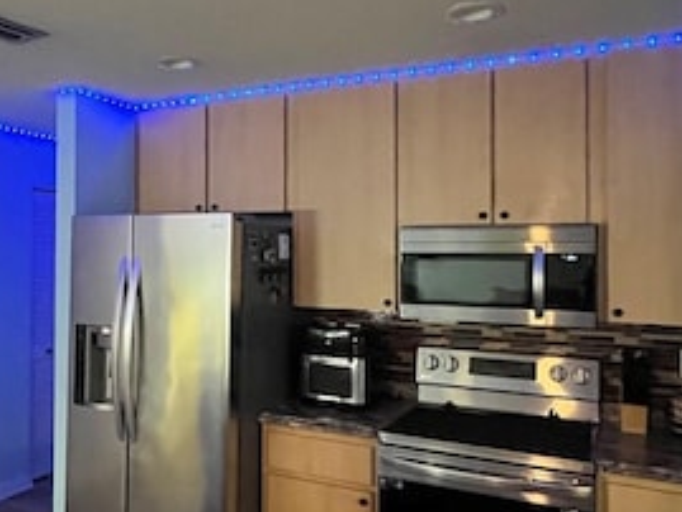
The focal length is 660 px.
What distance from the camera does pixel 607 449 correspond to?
250 centimetres

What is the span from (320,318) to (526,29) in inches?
65.8

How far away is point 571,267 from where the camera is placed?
2.74 metres

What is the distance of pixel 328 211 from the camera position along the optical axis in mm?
3147

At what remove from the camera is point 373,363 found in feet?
10.8

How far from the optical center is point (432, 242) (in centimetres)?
294

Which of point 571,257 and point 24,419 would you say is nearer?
point 571,257

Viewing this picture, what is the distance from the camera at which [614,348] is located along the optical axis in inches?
115

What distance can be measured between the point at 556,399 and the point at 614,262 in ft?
2.05

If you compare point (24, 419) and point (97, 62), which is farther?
point (24, 419)

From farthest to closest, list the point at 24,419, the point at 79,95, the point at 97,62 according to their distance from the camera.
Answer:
1. the point at 24,419
2. the point at 79,95
3. the point at 97,62

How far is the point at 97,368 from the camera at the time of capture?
10.0 ft

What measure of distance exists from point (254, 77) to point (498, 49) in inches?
41.6

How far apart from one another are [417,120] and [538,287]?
0.88 metres

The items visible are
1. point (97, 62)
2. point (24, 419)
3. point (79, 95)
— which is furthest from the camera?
point (24, 419)

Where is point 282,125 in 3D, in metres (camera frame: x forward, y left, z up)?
(3.23, 0.31, 0.65)

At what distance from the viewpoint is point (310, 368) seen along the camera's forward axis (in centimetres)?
310

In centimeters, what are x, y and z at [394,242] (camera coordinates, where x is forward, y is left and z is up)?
(304, -22, 7)

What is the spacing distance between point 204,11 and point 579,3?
47.6 inches

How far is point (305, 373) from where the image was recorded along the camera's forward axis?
123 inches

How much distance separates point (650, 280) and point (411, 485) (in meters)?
1.19

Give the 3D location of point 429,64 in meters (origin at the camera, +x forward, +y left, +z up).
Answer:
(2.89, -0.36, 0.83)
